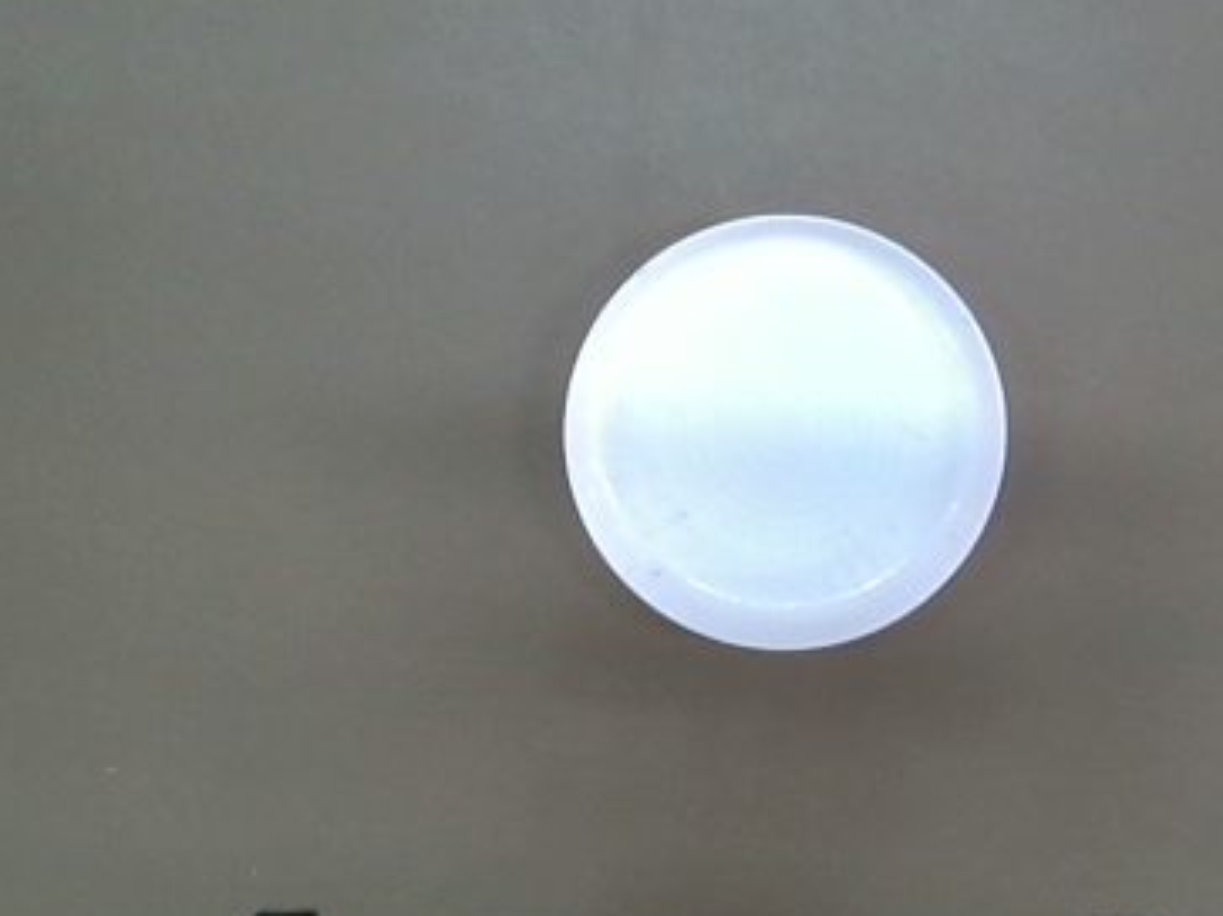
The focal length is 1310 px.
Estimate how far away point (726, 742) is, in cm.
58.6
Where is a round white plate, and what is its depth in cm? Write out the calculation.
Location: (783, 412)
Edge pixels: (567, 432), (1005, 432)
Size in the image = 1005 - 567 = 438 px
Real size ≈ 18.4 cm
Depth = focal length * real size / size in the image = 1310 * 18.4 / 438 = 55.0 cm
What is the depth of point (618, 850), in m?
0.593
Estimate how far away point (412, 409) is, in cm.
55.8
